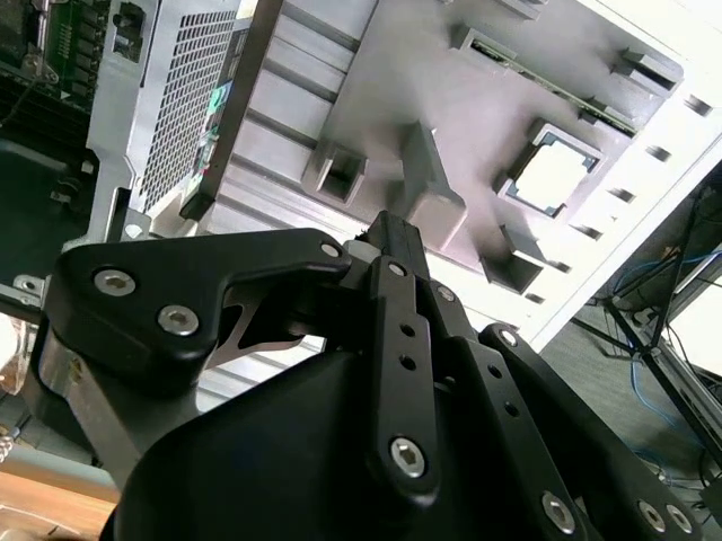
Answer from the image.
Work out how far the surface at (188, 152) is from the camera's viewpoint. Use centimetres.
Approx. 29.0 centimetres

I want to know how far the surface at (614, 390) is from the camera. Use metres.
Approx. 1.611 metres

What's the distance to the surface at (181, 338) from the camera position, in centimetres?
Approx. 7.0 centimetres

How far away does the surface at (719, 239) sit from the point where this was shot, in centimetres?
Approx. 127.7 centimetres

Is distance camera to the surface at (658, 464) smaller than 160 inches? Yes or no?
Yes

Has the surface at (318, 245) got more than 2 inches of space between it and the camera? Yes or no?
Yes

